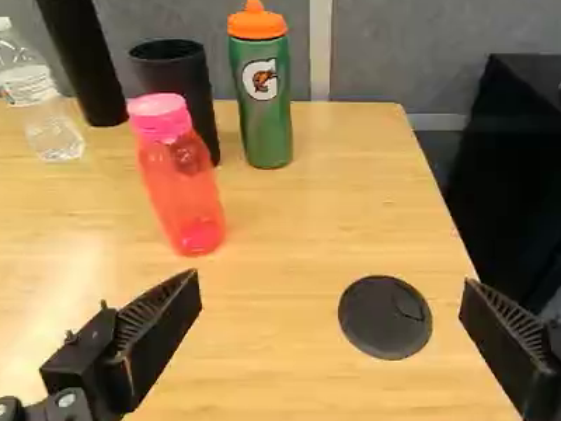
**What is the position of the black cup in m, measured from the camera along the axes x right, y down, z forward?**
[-0.192, -0.167, 0.412]

